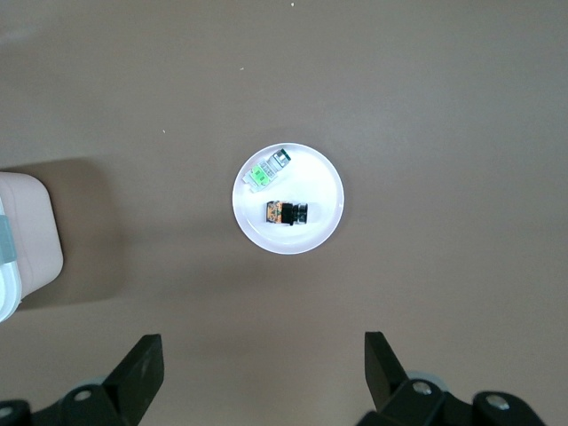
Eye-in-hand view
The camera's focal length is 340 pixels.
Prompt: Quick one: fingertip distance to the plate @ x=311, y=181? Use meters. Tell me briefly.
Response: The gap is 0.43 metres.

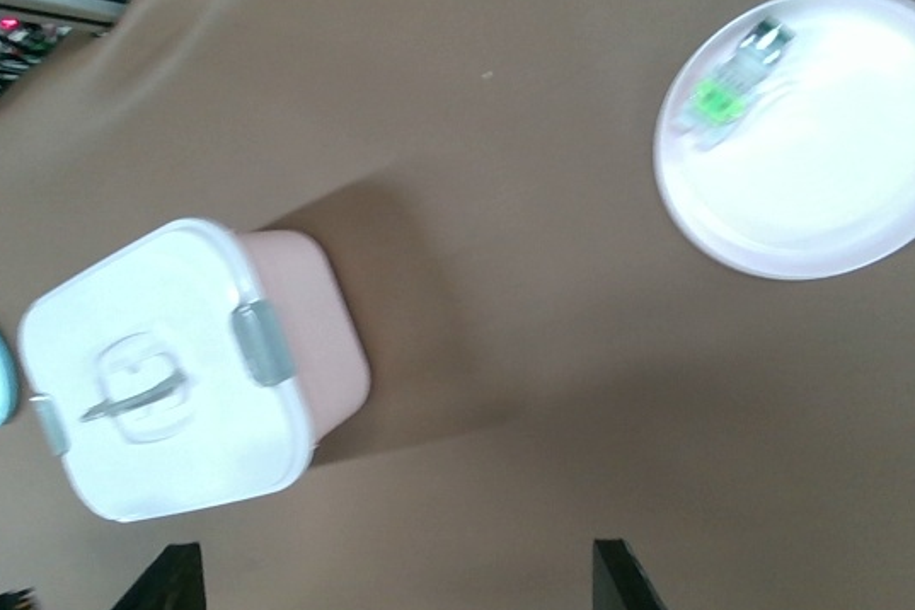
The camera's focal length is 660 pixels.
Prompt: Quick one: fingertip distance to the white plate @ x=856, y=147? Use meters. Tell me briefly.
Response: The gap is 0.42 metres.

